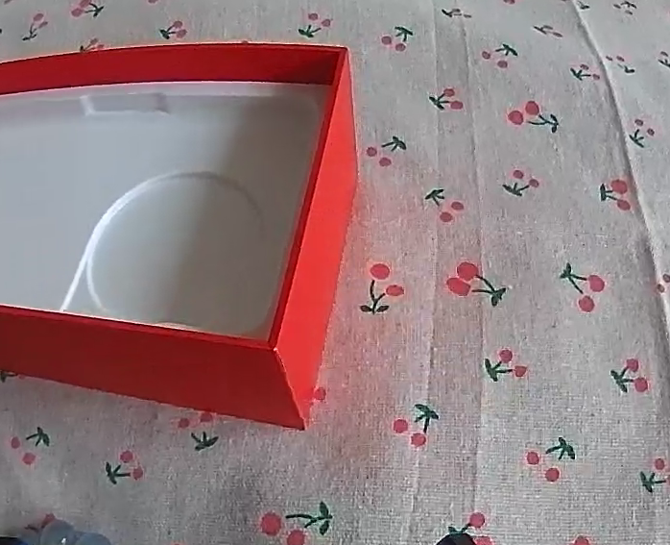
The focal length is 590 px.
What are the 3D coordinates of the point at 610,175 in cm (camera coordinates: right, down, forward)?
(9.9, -3.8, 19.5)

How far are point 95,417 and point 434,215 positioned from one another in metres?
0.124

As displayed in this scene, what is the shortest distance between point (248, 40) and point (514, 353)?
0.515ft

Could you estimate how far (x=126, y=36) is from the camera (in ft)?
0.773

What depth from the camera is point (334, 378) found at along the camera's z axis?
16.6 centimetres

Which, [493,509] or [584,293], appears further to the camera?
[584,293]

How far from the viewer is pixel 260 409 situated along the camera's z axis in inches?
5.89

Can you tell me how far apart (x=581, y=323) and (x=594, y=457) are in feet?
0.130

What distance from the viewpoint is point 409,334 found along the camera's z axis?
0.171m

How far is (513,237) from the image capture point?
184 mm

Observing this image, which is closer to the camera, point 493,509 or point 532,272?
point 493,509

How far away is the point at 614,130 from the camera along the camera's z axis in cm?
20.2

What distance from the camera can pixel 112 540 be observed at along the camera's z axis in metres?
0.148

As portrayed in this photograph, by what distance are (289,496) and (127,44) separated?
0.197m

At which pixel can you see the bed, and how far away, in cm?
[663, 114], 20.6 cm

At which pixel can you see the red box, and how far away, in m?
[79, 249], 0.155 m

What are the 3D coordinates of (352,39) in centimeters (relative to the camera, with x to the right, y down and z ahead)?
(1.0, -9.3, 22.4)

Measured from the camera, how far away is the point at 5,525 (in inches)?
5.87

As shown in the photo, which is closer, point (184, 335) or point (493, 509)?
point (184, 335)
